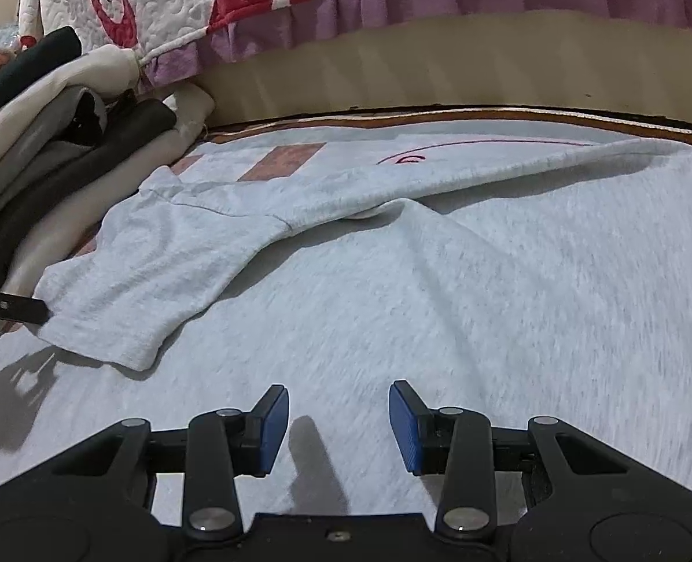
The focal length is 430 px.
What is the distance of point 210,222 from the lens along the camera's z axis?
31.7 cm

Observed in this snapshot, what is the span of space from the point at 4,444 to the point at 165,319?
173 millimetres

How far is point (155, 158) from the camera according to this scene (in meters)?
0.51

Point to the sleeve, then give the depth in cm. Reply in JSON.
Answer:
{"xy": [158, 266], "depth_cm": 27.8}

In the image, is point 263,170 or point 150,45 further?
point 150,45

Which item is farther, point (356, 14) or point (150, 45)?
point (150, 45)

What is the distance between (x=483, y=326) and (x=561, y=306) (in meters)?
0.04

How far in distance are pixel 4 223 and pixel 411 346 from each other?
0.46m

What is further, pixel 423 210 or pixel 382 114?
pixel 382 114

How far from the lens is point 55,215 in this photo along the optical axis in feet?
1.38

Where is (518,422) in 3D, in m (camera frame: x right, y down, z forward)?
(0.062, 0.050, 0.139)

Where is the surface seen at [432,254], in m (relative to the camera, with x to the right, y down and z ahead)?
(0.044, -0.013, 0.215)

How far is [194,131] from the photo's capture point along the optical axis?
0.55 metres

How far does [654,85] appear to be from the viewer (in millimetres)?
238

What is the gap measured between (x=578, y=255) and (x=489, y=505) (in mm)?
162

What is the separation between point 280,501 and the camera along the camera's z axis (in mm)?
148

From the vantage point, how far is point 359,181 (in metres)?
0.28

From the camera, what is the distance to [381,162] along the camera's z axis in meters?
0.33
